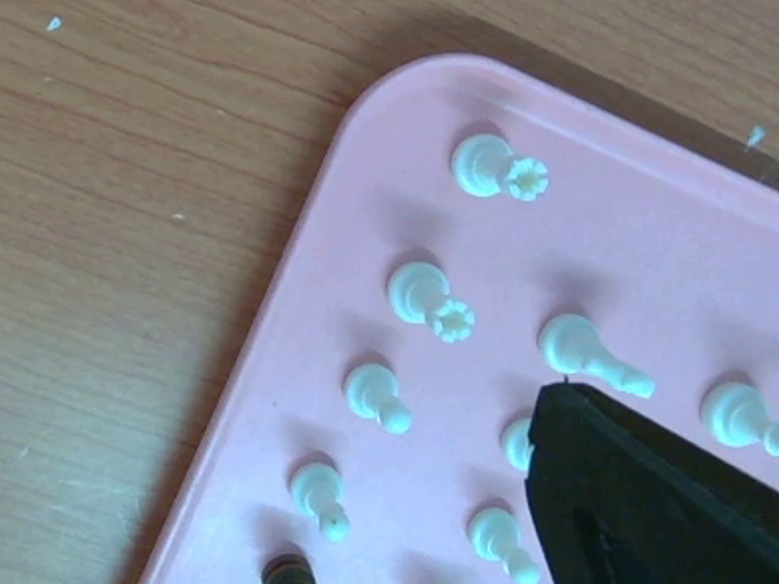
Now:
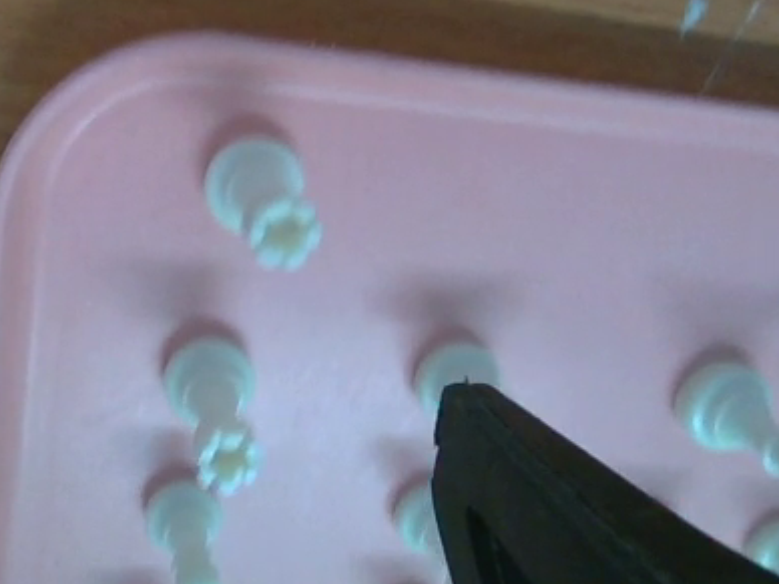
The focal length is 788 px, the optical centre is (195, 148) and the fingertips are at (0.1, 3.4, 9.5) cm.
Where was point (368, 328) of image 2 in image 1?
[520, 288]
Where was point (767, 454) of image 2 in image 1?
[767, 439]
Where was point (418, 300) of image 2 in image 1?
[556, 277]
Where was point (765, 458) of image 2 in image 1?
[767, 441]
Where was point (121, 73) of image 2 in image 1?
[428, 72]
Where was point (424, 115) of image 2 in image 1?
[591, 152]
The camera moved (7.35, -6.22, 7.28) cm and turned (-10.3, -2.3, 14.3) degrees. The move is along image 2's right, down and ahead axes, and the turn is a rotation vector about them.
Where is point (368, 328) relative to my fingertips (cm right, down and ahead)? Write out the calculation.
In image 1: (520, 288)
Lens distortion: small
Without the rotation = (520, 288) rotated by (10.3, 2.3, -14.3) degrees = (562, 58)
Disparity in y = 58 - 328 = -270 px
Pixels from centre = 58 - 148 = -90 px
Depth = (focal length * move down - pixels from centre * move ahead) / disparity = (788 * (-6.22) - (-90) * 7.28) / (-270) = (-4901.36 - (-655.2)) / (-270) = -4246.16 / (-270) = 15.7 cm
Right of the camera = (x - centre x) * depth / focal length = (368 - 195) * 15.7 / 788 = 3.4 cm
Down from the camera = (y - centre y) * depth / focal length = (328 - 148) * 15.7 / 788 = 3.6 cm
Offset = (right, down, depth) - fingertips = (3.4, 3.6, 15.7) - (0.1, 3.4, 9.5) = (3.3, 0.2, 6.2) cm
Between the fingers? no
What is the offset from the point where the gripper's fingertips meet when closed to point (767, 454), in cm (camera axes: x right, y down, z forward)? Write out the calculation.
In image 1: (767, 439)
Lens distortion: small
Without the rotation = (767, 439) rotated by (10.3, 2.3, -14.3) degrees = (834, 144)
Disparity in y = 144 - 454 = -310 px
Pixels from centre = 144 - 148 = -4 px
Depth = (focal length * move down - pixels from centre * move ahead) / disparity = (788 * (-6.22) - (-4) * 7.28) / (-310) = (-4901.36 - (-29.12)) / (-310) = -4872.24 / (-310) = 15.7 cm
Right of the camera ≈ 11.6 cm
Down from the camera ≈ 6.2 cm
Offset = (right, down, depth) - fingertips = (11.6, 6.2, 15.7) - (0.1, 3.4, 9.5) = (11.5, 2.8, 6.2) cm
Between the fingers? no
